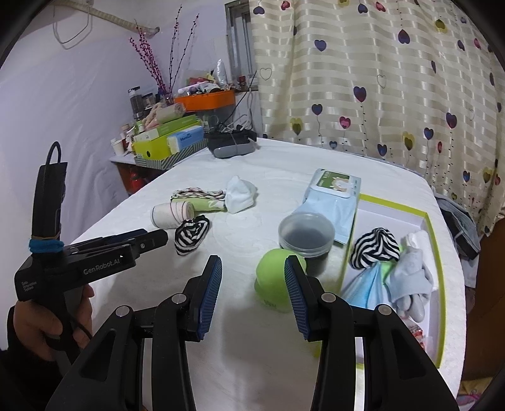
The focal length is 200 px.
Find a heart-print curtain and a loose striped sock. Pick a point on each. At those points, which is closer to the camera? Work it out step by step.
Heart-print curtain: at (379, 95), depth: about 48.0 cm
Loose striped sock: at (191, 236), depth: about 29.4 cm
Comparison: 29.4 < 48.0
Closer: loose striped sock
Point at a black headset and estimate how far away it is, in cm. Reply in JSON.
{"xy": [232, 145], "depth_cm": 56.1}
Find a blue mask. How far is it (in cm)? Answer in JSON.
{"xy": [366, 285], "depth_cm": 17.9}
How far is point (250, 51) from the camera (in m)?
0.775
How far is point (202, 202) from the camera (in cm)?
34.6
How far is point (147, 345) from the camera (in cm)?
16.8
